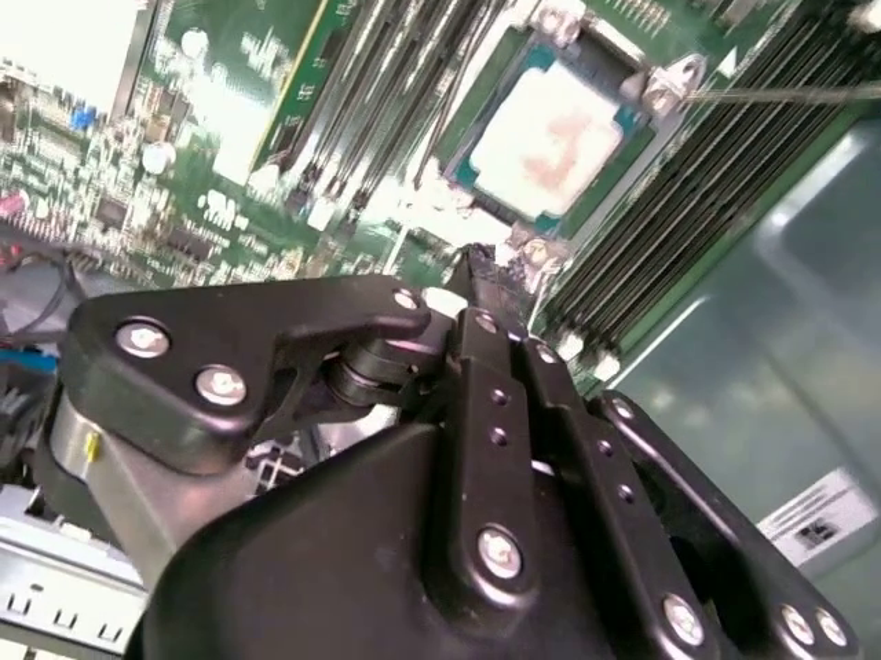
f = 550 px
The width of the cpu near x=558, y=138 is 4 centimetres.
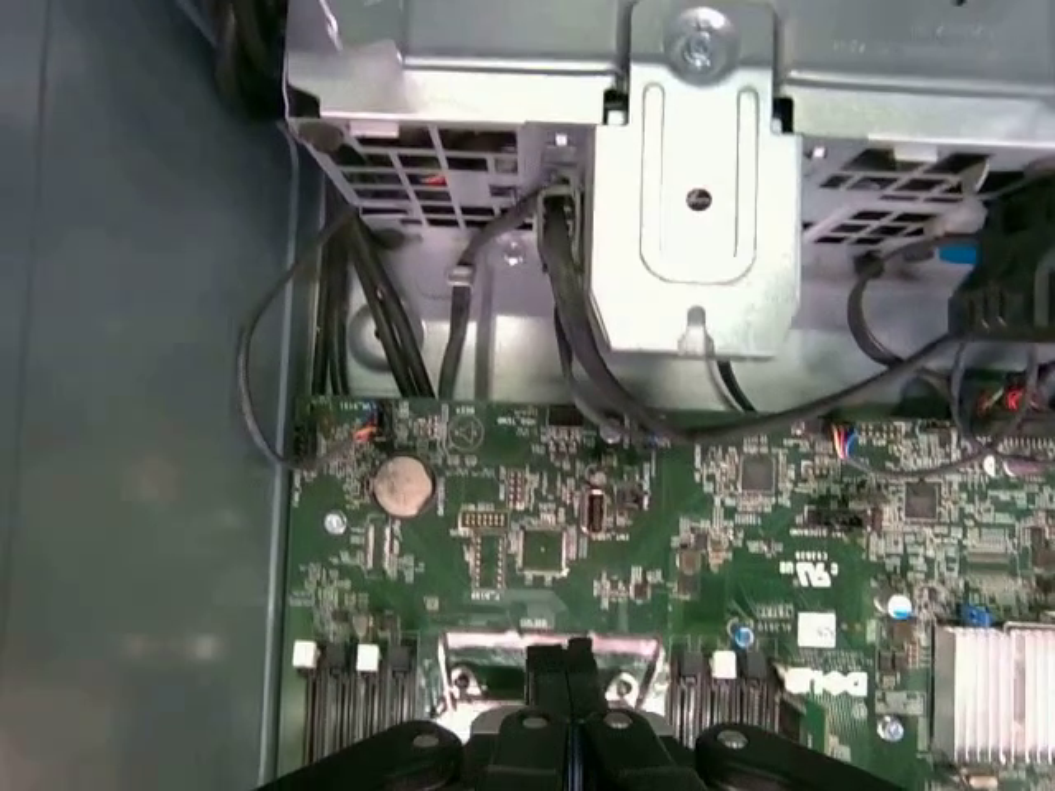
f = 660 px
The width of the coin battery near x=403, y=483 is 2 centimetres.
